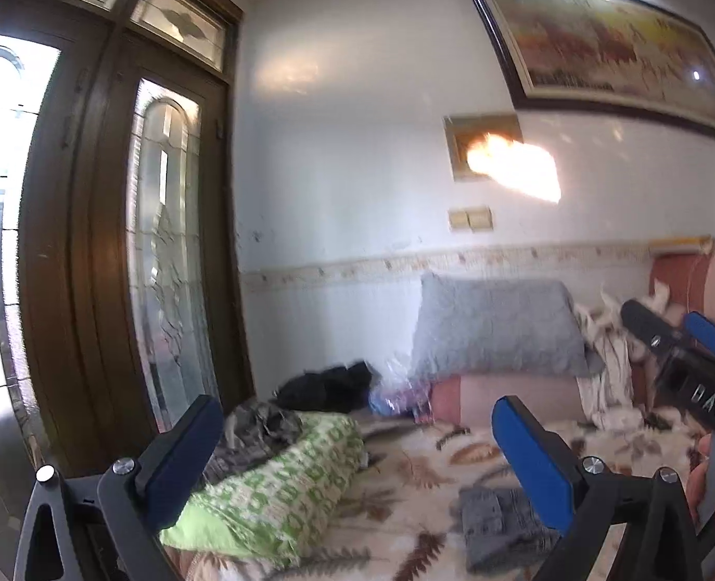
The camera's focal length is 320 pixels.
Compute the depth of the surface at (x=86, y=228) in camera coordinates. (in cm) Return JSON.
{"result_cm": 68.4}
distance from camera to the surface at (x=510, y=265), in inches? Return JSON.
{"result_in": 45.4}
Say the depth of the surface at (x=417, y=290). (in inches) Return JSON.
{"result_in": 49.9}
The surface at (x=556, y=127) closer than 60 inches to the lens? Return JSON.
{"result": true}
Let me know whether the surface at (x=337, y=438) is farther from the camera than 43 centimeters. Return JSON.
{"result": true}
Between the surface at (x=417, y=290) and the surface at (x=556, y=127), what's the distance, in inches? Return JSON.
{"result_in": 37.8}
